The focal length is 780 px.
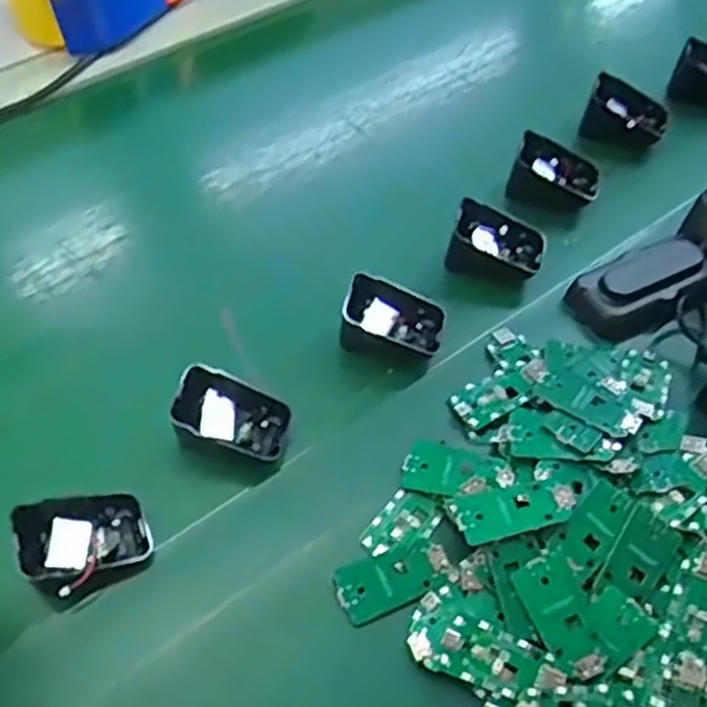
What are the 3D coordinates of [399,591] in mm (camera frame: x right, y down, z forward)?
(25, 131, 424)

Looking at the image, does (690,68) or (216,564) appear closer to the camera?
(216,564)

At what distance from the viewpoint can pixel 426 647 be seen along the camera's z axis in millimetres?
401

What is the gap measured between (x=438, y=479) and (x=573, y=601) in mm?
101

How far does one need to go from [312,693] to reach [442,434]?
17.0 centimetres

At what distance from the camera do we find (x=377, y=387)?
1.768 feet

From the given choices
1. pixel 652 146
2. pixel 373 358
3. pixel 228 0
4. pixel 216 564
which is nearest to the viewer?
pixel 216 564

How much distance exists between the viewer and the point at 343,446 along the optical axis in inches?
18.75

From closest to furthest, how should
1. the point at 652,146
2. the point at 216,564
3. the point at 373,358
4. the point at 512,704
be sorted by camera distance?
1. the point at 512,704
2. the point at 216,564
3. the point at 373,358
4. the point at 652,146

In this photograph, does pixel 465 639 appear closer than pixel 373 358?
Yes

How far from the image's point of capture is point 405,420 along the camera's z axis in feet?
1.58

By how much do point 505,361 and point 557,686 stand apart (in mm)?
206

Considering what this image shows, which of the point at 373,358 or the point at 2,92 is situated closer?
the point at 373,358

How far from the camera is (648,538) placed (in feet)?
1.44

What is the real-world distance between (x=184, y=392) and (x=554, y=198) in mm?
330

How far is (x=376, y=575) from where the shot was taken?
0.43 meters

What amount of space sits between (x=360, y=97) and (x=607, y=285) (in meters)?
0.28

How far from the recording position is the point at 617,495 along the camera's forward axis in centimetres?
45.3

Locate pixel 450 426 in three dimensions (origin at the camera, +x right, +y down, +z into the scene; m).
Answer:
(0.061, 0.046, 0.488)

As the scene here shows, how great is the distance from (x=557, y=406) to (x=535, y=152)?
237 mm

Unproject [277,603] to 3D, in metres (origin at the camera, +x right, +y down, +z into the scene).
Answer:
(-0.043, 0.141, 0.434)

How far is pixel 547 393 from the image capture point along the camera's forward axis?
0.48 m

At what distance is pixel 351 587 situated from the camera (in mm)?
421
